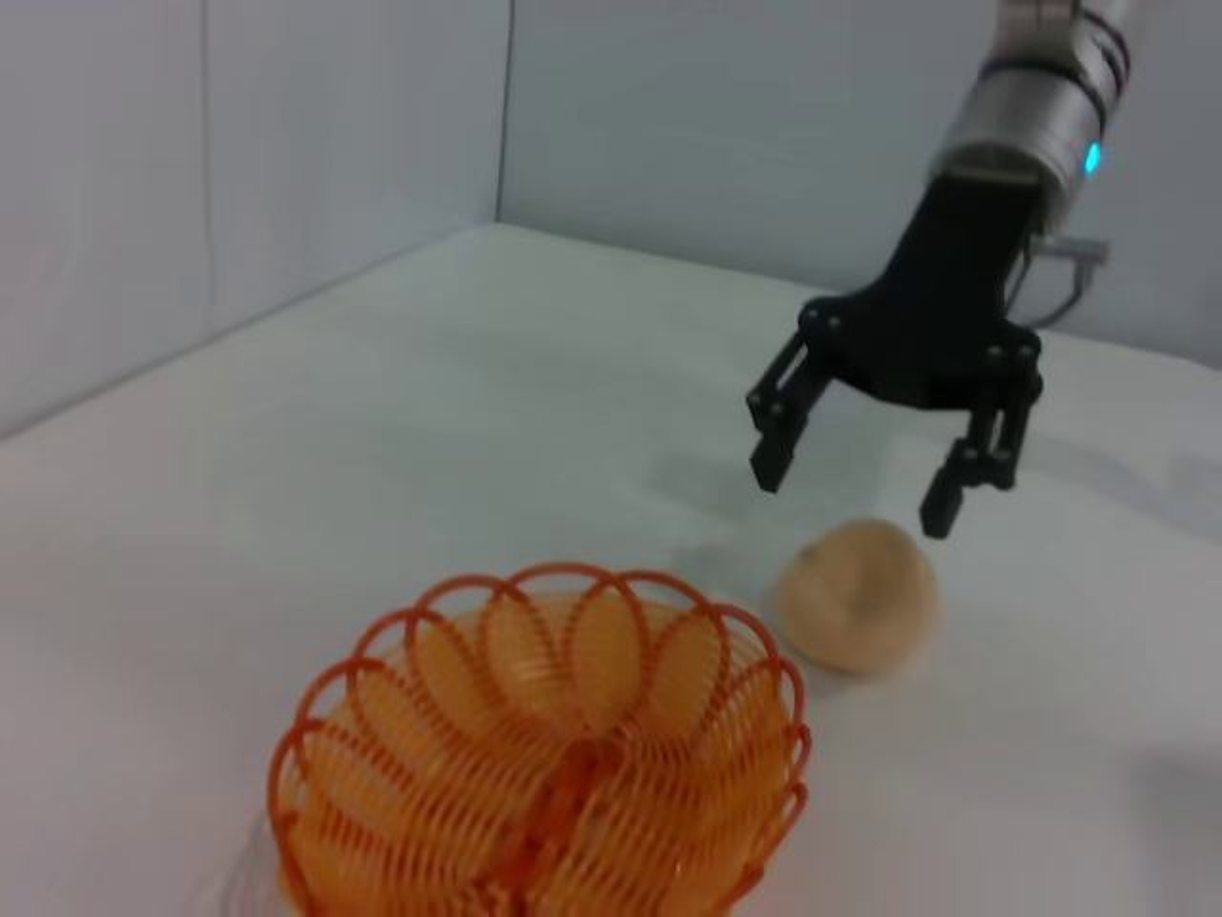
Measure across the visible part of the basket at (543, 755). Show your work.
True size ≈ 17.9 cm
Edge pixels: (281, 739), (812, 739)
Apparent size = 812 − 281 = 531 px
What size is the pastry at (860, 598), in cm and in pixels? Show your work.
True size ≈ 6.2 cm
Edge pixels: (802, 657), (915, 544)
Apparent size = √((915 − 802)² + (657 − 544)²) = 160 px
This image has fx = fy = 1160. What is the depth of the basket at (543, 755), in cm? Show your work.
Distance from the camera = focal length × true size ÷ apparent size = 1160 × 17.9 ÷ 531 = 39.1 cm
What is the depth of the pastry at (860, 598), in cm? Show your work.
Distance from the camera = focal length × true size ÷ apparent size = 1160 × 6.2 ÷ 160 = 45.0 cm
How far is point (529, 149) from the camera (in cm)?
95.6
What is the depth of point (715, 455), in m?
0.618
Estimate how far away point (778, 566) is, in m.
0.520
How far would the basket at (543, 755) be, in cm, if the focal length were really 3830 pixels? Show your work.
Distance from the camera = focal length × true size ÷ apparent size = 3830 × 17.9 ÷ 531 = 129.1 cm
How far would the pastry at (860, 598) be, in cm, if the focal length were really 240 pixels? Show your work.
Distance from the camera = focal length × true size ÷ apparent size = 240 × 6.2 ÷ 160 = 9.3 cm
